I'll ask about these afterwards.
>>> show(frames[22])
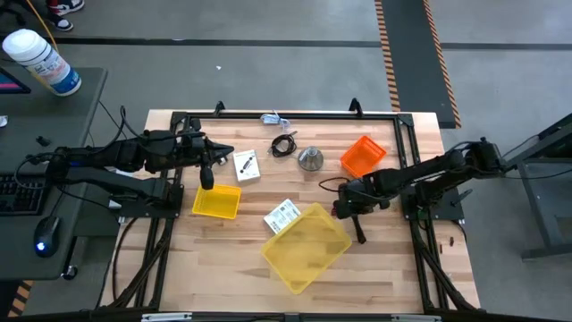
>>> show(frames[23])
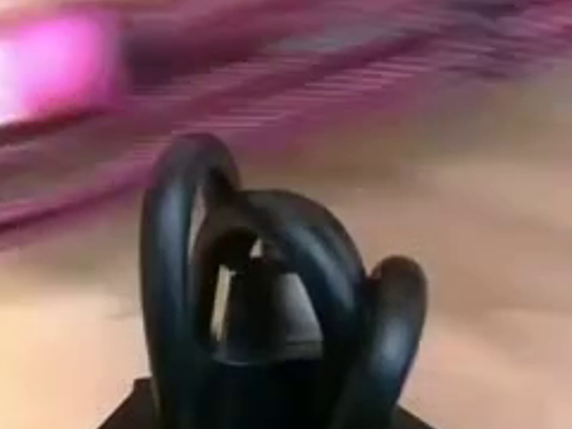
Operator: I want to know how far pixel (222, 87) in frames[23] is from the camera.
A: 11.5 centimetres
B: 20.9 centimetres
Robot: A
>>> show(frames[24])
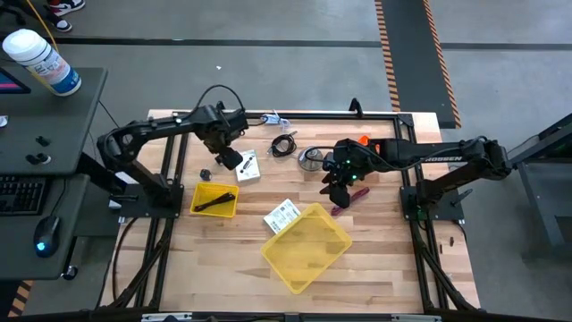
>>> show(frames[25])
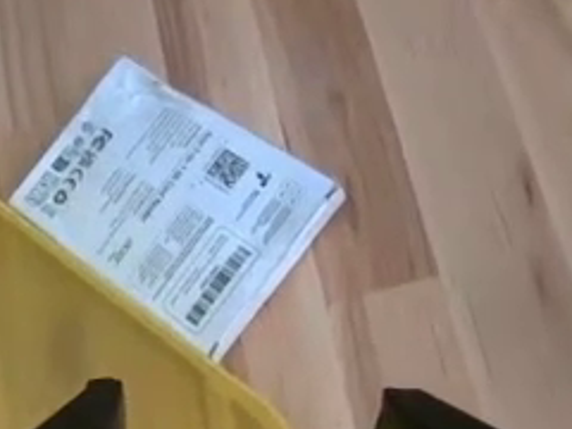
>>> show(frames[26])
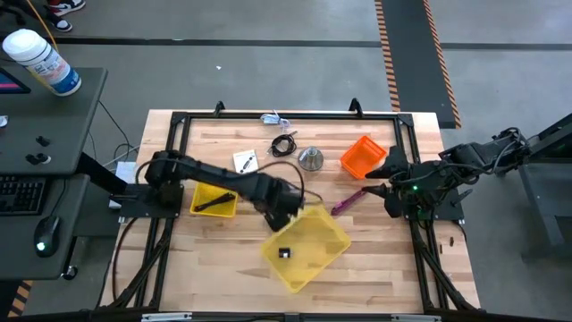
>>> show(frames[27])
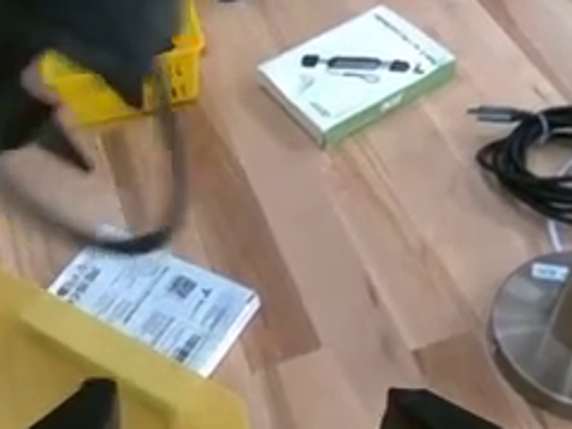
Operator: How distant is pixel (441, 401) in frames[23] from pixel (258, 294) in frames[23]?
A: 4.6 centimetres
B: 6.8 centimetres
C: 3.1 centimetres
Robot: B
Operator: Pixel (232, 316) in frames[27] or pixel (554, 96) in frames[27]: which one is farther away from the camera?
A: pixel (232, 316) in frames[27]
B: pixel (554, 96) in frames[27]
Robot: B
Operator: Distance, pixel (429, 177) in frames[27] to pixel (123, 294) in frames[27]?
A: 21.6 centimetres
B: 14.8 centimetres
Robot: A
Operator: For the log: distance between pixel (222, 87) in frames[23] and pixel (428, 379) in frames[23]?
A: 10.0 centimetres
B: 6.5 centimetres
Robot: B
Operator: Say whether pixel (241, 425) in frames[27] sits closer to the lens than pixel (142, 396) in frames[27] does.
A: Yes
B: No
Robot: A
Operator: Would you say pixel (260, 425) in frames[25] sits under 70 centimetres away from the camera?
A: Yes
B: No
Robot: A
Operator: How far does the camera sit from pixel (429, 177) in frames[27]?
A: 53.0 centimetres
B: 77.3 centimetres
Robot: A
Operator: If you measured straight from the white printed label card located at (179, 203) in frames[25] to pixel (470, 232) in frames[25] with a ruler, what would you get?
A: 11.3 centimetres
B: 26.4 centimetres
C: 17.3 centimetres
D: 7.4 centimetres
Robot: A
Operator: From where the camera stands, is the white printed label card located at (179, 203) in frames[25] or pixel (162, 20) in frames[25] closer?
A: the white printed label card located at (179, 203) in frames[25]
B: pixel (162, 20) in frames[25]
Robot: A
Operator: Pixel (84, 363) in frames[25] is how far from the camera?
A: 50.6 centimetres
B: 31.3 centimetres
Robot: B
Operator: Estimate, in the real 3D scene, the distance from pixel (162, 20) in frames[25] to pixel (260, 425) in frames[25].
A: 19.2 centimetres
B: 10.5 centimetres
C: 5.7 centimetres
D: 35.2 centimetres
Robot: A
